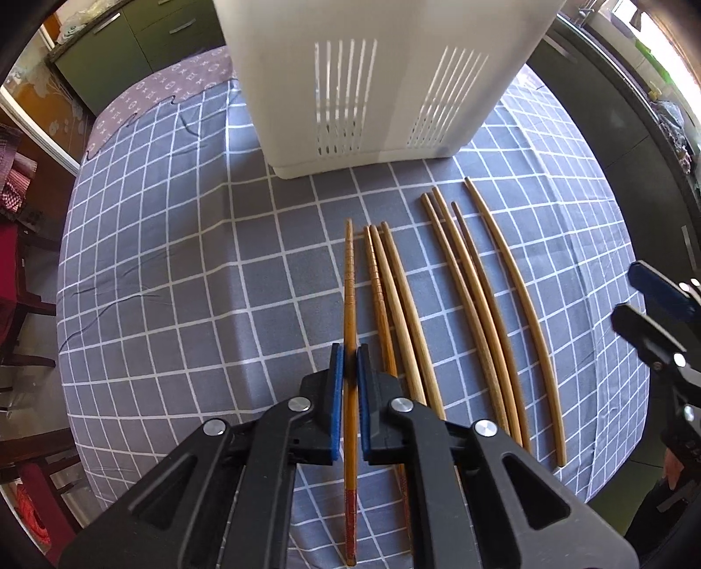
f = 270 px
At which pixel can you see the white slotted utensil holder, and how far away, in m? If something is missing from the image, reply "null". [381, 79], 0.090 meters
